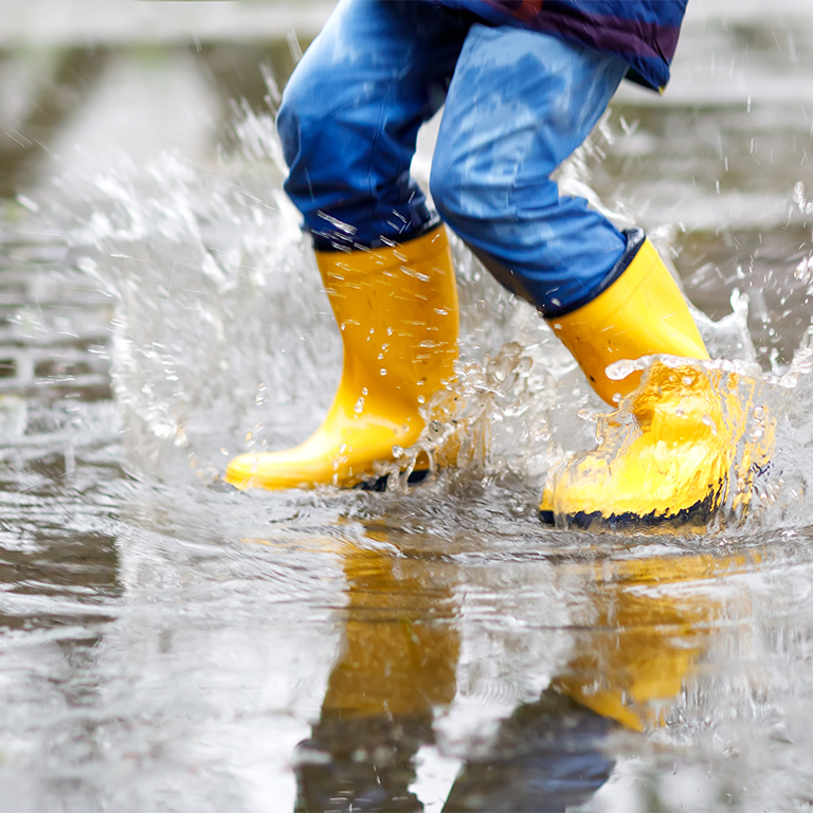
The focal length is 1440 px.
(1) Estimate the distance that separates the yellow rubber rain boot @ (661, 410) and point (791, 469). Roughly is fine. Tell me briefly.
Solution: Close to 124 mm.
(2) How far back from the lens is the yellow rubber rain boot @ (661, 410)? Roughly is fine. Tell me briefly.
Solution: That's 1114 mm.
(3) So how far away from us is point (397, 150) in this picture? Roughly is fine. Tell me briefly.
Solution: The camera is 1148 mm from point (397, 150).
(4) How much distance separates the camera from point (475, 399)? Roughly is fine. Tell me briefly.
Solution: I'd say 1249 mm.
(5) Is point (331, 85) in excess of 500 mm from the lens? Return a boolean.
Solution: True
